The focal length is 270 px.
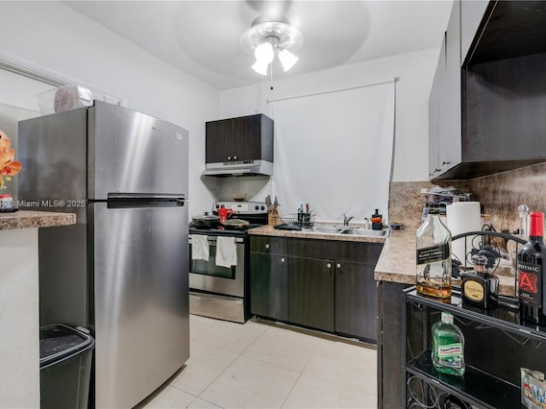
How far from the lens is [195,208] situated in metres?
3.24

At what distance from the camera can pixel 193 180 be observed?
3.25m

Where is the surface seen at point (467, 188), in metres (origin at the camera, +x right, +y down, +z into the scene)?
(1.74, -0.14, 2.41)

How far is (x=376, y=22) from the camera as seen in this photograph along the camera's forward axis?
7.11ft

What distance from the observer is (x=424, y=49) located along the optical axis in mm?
2609

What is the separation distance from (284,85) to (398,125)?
55.0 inches

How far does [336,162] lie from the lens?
2.94 m

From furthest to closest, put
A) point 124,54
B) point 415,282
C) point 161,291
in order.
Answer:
point 124,54 → point 161,291 → point 415,282

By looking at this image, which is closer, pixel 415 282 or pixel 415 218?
pixel 415 282

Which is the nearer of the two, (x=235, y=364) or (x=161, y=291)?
(x=161, y=291)

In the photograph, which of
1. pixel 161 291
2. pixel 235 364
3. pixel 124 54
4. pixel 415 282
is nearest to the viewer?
pixel 415 282

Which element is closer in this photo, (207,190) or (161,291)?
(161,291)

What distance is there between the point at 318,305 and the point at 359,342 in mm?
445

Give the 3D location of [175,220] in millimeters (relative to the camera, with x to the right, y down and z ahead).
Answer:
(-664, 108, 1803)

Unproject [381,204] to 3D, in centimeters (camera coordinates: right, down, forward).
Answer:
(111, 0, 276)

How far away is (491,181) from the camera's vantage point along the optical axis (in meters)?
1.74

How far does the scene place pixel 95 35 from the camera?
216 cm

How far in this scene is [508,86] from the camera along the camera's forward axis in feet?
3.45

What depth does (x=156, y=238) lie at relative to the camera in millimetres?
1653

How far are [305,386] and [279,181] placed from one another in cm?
210

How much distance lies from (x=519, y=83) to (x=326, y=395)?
74.8 inches

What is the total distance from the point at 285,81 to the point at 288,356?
2.92m

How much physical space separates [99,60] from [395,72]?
275cm
